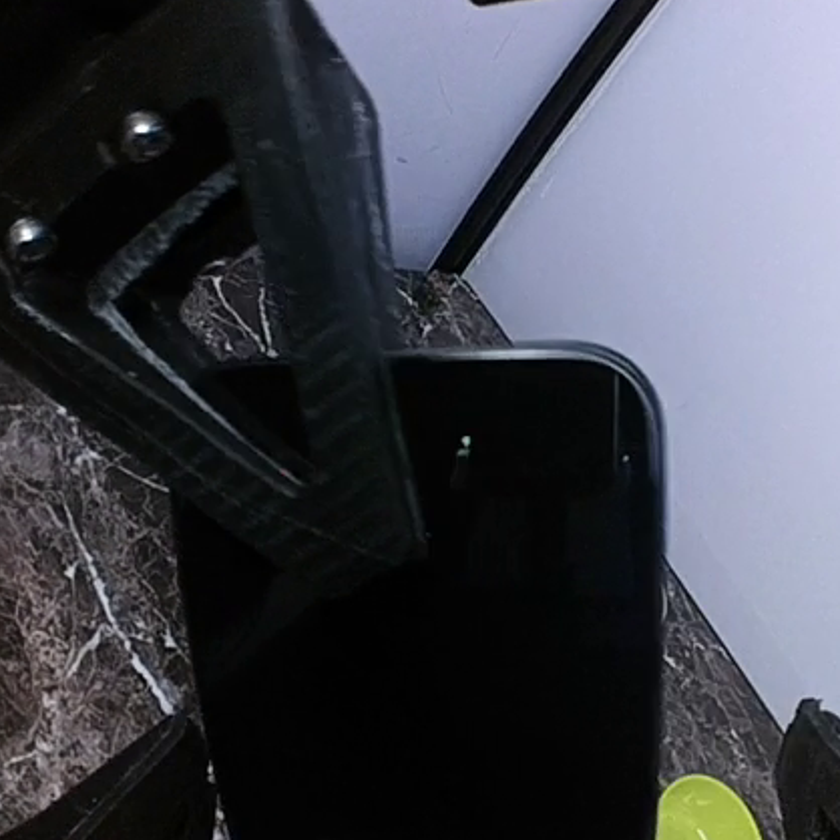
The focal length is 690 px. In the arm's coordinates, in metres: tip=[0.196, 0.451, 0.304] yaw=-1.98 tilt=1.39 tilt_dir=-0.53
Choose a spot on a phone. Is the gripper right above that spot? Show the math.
Phone: at (445, 732)
Spot straight below the gripper: (498, 763)
Gap right in the picture ≈ -0.010 m
Gap up in the picture ≈ 0.003 m
Picture right, in the arm's axes = (cos(yaw), sin(yaw)) = (cos(-1.98), sin(-1.98)) = (-0.398, -0.917)
Picture up, in the arm's axes = (-sin(yaw), cos(yaw)) = (0.917, -0.398)
Move = gap right * picture right + gap up * picture up = -0.010 * (-0.398, -0.917) + 0.003 * (0.917, -0.398) = (0.007, 0.008) m
New position = tip + move = (0.196, 0.451) + (0.007, 0.008) = (0.203, 0.459) m
Length of the move = sqrt(0.007^2 + 0.008^2) = 0.011 m
Lined up (within 0.02 m)? 0.011 < 0.02, so yes
